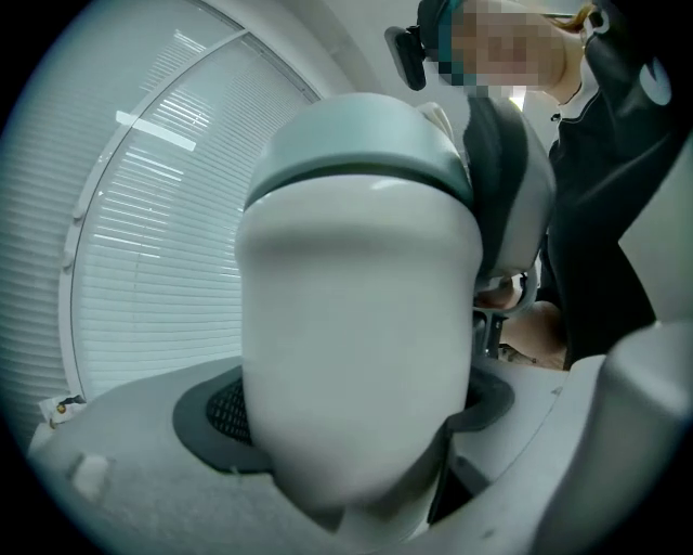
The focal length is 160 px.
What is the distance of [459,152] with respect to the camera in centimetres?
200.8

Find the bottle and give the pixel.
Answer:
(357, 314)
